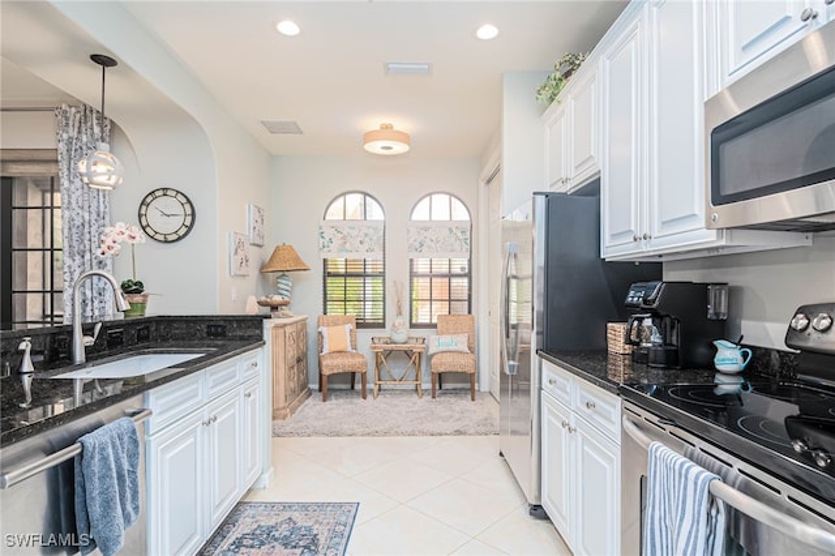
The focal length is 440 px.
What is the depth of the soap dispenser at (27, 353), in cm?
171.5
